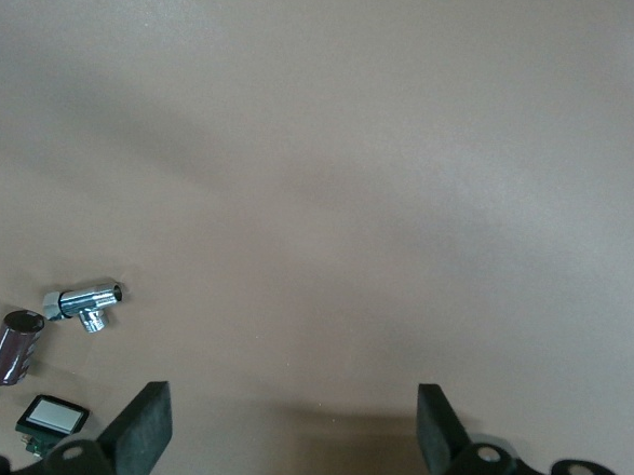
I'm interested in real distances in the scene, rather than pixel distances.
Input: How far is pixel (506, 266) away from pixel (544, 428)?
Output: about 217 millimetres
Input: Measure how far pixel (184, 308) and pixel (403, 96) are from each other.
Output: about 259 millimetres
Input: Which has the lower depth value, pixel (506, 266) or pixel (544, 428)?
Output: pixel (506, 266)
